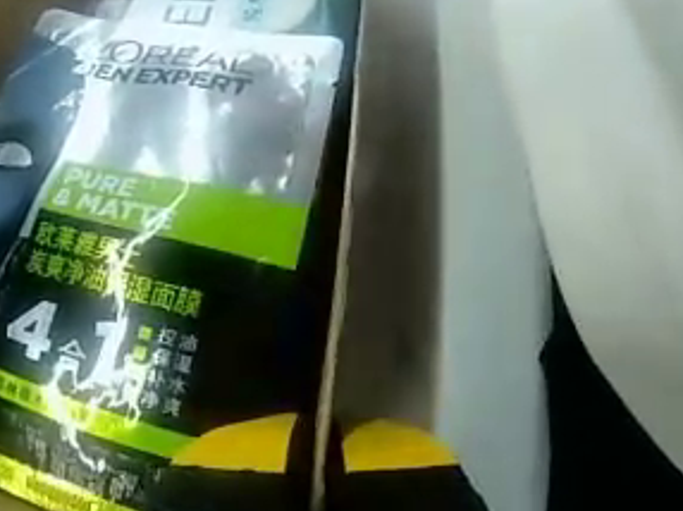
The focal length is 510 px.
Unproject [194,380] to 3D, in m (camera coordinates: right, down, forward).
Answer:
(-0.033, 0.029, 0.111)

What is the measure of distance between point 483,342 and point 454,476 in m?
0.10

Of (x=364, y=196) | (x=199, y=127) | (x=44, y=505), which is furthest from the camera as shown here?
(x=364, y=196)

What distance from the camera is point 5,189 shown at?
0.414 feet

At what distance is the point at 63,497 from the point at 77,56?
0.14m

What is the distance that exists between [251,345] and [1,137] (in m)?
0.11

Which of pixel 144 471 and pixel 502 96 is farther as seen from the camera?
pixel 502 96

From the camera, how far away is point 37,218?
123 millimetres

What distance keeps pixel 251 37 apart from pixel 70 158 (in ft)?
0.23

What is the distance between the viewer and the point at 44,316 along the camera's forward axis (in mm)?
113

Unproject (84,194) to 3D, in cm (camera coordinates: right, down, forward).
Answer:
(-7.1, -1.6, 12.7)

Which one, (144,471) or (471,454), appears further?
(471,454)

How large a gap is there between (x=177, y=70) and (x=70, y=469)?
0.12 metres

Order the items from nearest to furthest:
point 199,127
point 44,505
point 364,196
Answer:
1. point 44,505
2. point 199,127
3. point 364,196

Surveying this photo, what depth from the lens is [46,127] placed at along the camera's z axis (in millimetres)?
135

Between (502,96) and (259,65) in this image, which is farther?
(502,96)

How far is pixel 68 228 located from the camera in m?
0.12

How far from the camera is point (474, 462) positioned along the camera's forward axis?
16.2cm

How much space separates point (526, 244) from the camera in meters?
0.19

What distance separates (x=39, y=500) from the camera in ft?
0.31

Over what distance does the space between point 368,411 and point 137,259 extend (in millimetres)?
94

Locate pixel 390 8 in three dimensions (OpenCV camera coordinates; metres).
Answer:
(0.028, -0.132, 0.249)

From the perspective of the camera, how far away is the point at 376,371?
174 millimetres
